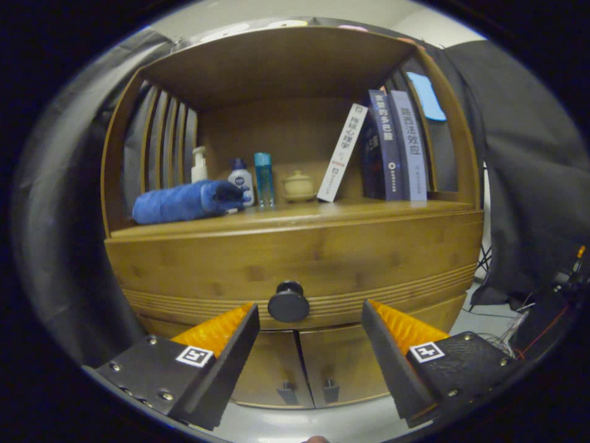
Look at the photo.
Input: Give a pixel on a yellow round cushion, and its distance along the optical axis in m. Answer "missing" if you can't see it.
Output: missing
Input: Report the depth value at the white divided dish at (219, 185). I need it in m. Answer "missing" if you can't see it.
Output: missing
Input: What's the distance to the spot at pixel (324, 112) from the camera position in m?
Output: Approximately 0.505 m.
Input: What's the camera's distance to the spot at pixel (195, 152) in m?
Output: Approximately 0.432 m.
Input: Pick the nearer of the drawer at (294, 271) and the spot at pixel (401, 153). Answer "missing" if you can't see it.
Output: The drawer at (294, 271).
